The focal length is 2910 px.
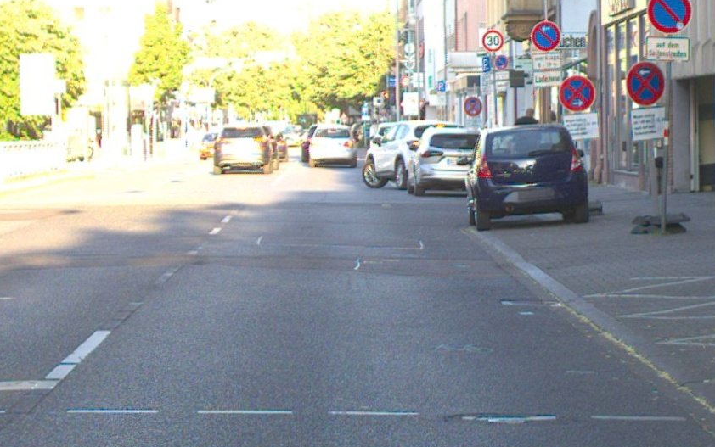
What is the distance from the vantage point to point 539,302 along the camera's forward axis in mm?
25931

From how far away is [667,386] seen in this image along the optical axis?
57.4 ft

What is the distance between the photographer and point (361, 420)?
15063 mm

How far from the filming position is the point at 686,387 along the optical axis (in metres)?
17.4

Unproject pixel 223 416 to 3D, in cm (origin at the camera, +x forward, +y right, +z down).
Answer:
(1522, -70, 100)

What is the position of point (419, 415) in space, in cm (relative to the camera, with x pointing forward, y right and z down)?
(1536, 33, 101)

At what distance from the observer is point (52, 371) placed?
1792 centimetres

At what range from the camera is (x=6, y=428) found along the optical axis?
14611 mm

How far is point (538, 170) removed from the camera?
140 feet

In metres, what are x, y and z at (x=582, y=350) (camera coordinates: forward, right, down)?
(20.08, 1.55, 0.87)

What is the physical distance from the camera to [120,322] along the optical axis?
860 inches

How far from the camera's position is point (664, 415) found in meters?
15.7
